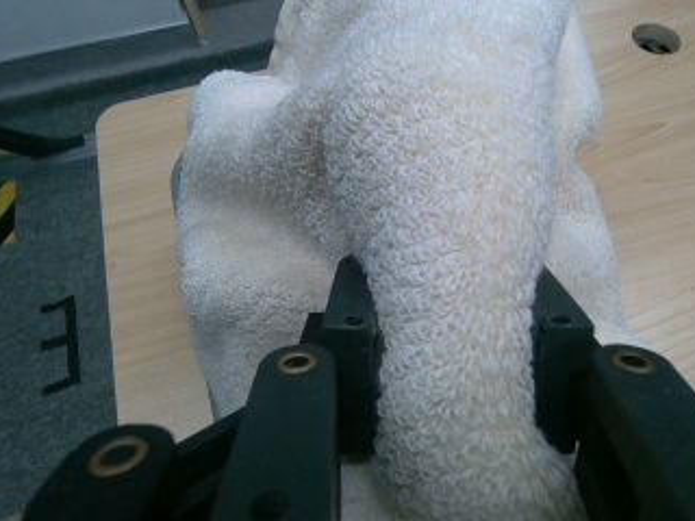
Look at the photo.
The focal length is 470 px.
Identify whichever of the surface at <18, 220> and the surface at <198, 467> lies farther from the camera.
The surface at <18, 220>
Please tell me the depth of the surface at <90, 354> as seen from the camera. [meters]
0.973 m
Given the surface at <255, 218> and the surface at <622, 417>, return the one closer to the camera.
The surface at <622, 417>
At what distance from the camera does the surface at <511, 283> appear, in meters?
0.083 m
